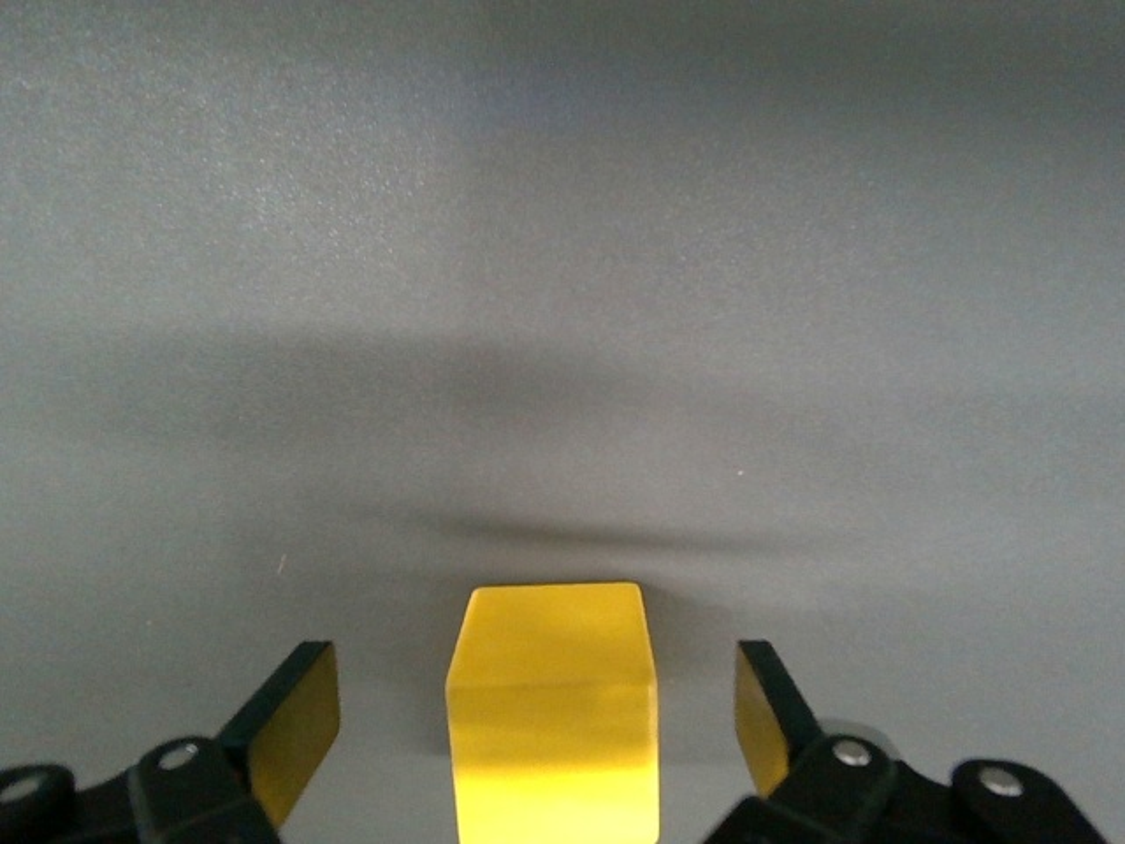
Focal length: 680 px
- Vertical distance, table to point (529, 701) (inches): 2.1
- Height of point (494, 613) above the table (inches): 0.7
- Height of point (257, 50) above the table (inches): 0.0
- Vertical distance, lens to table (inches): 7.5
